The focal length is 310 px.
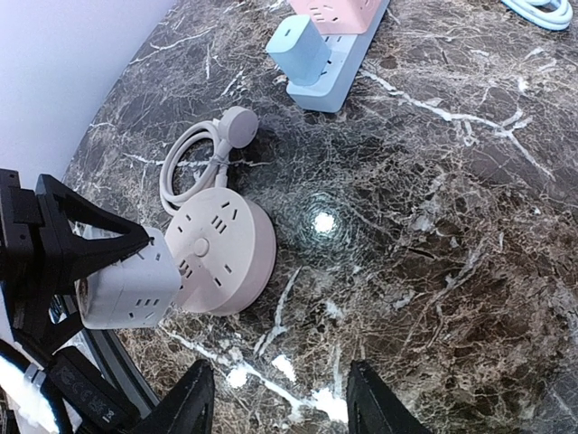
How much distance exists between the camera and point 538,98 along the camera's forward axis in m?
0.16

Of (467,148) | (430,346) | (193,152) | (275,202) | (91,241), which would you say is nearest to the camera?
(91,241)

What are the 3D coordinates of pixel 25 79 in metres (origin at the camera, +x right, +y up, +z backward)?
(-0.539, 0.293, -0.454)

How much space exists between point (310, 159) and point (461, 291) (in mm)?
149

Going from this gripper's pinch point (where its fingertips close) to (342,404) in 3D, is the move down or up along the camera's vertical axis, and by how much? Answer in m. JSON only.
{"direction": "down", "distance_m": 0.067}

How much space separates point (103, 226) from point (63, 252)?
0.195ft

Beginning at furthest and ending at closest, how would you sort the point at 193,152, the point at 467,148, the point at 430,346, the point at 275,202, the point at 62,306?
the point at 62,306
the point at 193,152
the point at 275,202
the point at 467,148
the point at 430,346

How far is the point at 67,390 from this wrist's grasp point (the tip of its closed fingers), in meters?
0.09

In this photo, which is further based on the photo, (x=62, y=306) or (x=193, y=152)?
(x=62, y=306)

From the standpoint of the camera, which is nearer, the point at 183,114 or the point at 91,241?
the point at 91,241

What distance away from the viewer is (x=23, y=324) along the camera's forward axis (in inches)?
4.34

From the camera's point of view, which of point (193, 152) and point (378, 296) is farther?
point (193, 152)

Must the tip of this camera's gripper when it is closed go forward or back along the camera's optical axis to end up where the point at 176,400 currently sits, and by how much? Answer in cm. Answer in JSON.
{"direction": "back", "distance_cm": 2.7}

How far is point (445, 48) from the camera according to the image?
210 millimetres

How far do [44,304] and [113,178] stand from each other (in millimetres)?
342

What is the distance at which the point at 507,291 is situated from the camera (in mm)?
144

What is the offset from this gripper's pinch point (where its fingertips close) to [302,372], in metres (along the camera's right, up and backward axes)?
(0.014, -0.053, -0.098)

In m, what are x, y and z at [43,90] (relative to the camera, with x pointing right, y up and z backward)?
(-0.511, 0.273, -0.494)

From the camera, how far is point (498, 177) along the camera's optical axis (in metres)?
0.17

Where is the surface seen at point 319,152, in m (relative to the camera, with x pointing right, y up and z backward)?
(0.031, 0.052, -0.242)

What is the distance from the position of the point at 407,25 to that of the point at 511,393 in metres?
0.30

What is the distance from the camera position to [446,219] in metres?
0.18

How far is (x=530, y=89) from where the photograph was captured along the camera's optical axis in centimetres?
16.4

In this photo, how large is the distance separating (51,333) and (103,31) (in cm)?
68.5

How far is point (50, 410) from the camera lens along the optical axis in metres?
0.08

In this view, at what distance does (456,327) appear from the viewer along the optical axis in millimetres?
153

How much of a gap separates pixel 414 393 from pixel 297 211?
152mm
